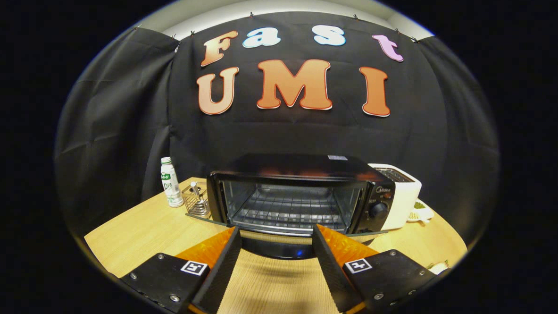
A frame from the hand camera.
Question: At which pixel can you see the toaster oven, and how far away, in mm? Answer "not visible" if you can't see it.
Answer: (298, 198), 402 millimeters

